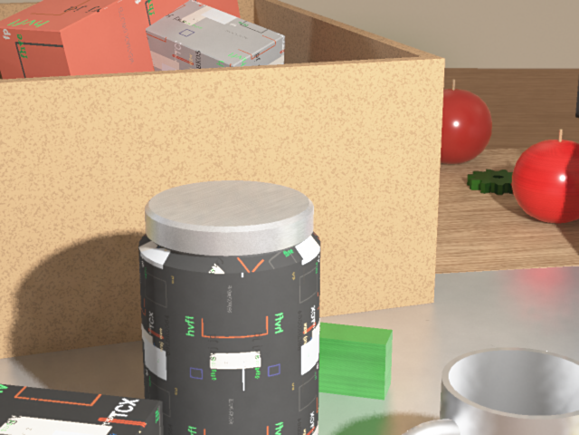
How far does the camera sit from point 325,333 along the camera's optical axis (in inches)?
24.97

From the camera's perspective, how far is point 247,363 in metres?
0.506

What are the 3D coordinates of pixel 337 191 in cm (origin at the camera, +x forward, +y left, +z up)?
(72.2, -3.2, 1.7)

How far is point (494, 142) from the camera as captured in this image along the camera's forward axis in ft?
12.870

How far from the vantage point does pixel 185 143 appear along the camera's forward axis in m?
0.679

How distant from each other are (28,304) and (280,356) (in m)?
0.226

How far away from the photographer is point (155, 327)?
51.7 cm

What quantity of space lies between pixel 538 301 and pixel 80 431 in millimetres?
417

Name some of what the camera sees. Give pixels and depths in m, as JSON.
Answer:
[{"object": "jar", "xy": [232, 309], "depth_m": 0.497}, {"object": "block", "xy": [355, 361], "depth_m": 0.627}]

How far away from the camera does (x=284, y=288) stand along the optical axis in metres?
0.504

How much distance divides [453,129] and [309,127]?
41.5cm

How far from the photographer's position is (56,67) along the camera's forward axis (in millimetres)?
742

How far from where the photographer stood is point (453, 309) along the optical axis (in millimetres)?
759

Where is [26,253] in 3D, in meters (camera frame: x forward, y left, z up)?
(0.666, 0.158, -0.022)

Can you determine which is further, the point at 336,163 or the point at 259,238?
the point at 336,163

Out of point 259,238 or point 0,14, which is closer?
point 259,238

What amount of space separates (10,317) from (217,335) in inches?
8.72

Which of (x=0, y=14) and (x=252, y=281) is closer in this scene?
(x=252, y=281)
